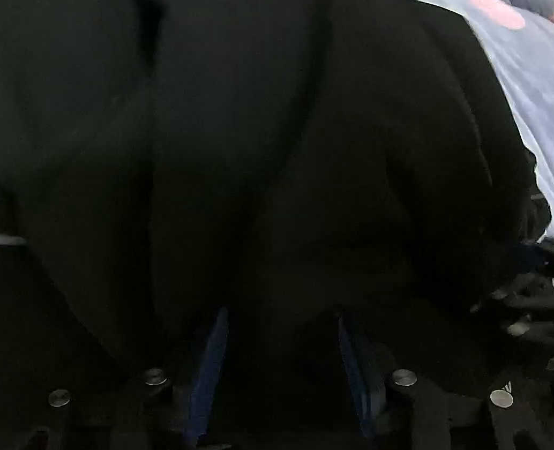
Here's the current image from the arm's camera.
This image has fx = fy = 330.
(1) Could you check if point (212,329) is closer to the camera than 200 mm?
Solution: yes
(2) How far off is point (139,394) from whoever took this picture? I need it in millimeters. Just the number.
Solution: 70
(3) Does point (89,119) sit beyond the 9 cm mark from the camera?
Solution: yes
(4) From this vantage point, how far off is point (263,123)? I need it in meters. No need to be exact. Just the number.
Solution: 0.13
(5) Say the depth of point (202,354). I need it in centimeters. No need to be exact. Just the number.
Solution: 9
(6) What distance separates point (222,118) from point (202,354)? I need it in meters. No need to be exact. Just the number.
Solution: 0.08
